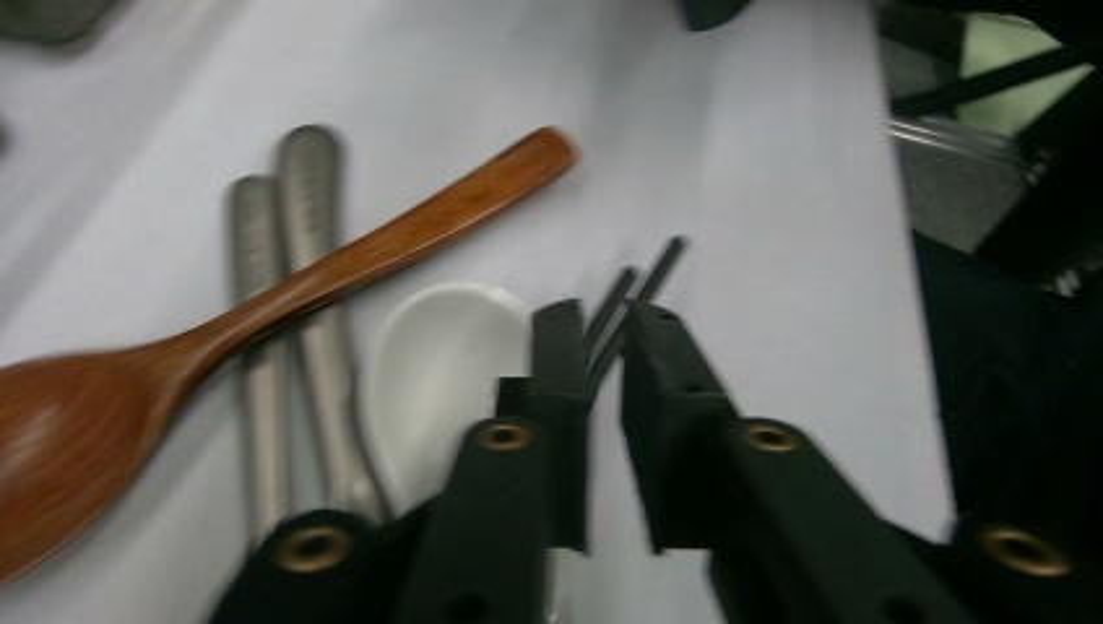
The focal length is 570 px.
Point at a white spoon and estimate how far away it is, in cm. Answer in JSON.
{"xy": [433, 373], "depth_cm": 11.9}
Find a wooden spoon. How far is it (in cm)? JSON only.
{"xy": [264, 318], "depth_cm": 12.6}
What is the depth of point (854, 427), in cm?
14.6
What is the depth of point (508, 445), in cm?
6.5
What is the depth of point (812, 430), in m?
0.143
